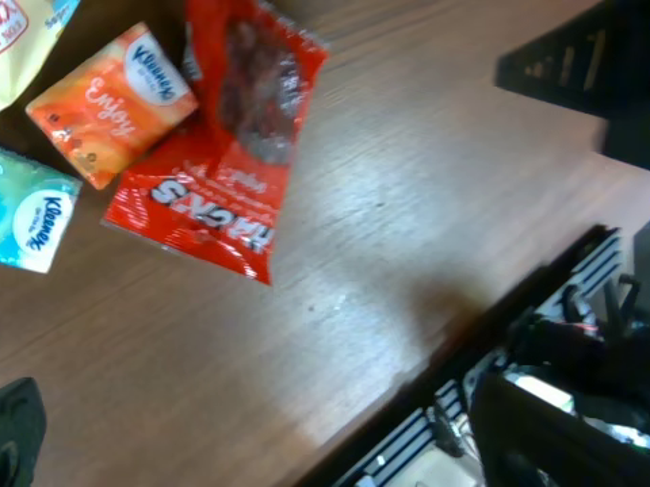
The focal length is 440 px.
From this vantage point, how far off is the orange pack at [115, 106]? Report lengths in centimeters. 22.8 centimeters
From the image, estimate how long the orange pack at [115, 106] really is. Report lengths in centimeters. 7.3 centimeters
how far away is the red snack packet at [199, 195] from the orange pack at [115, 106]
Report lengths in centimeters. 6.3 centimeters
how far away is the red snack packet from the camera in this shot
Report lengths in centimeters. 24.1 centimeters
